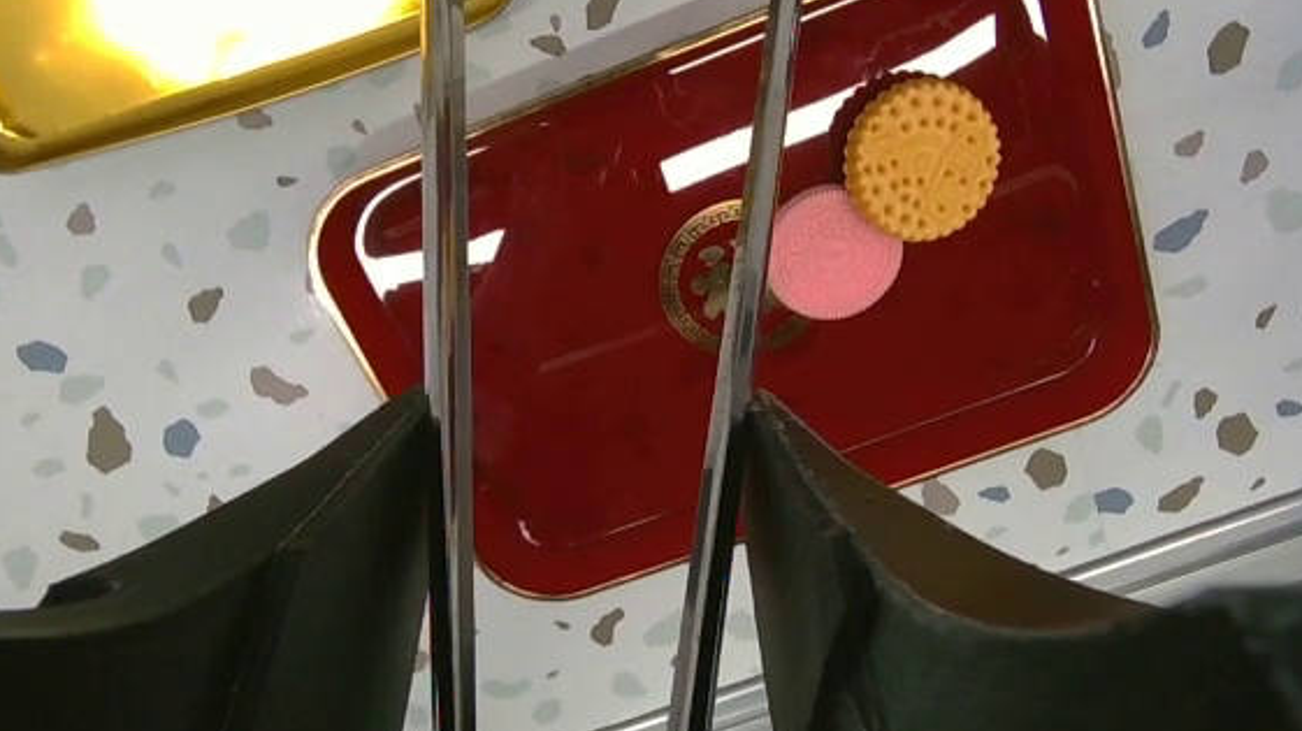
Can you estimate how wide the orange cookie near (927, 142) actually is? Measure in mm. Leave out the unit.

48

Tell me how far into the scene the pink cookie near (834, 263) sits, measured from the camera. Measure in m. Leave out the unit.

0.286

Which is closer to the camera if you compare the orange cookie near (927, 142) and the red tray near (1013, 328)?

orange cookie

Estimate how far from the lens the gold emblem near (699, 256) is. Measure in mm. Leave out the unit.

292

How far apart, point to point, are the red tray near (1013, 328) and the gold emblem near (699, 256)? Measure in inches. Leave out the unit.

4.4

